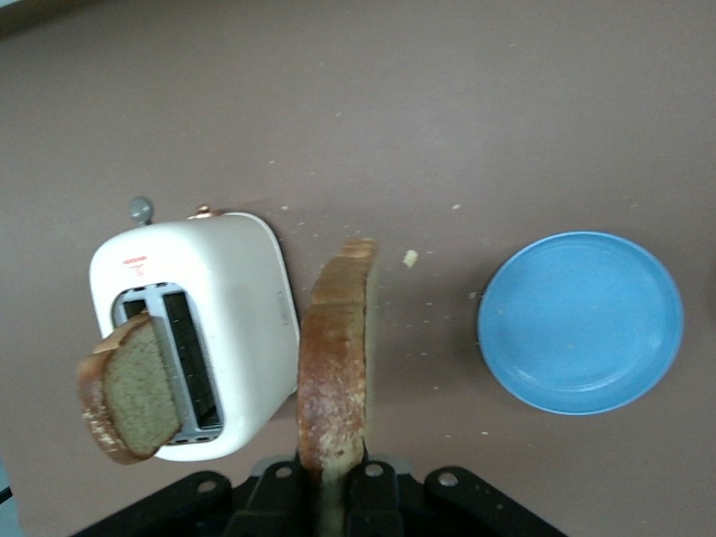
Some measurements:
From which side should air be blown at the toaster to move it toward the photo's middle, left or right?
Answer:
left
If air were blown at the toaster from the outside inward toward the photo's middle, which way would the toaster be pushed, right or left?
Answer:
right
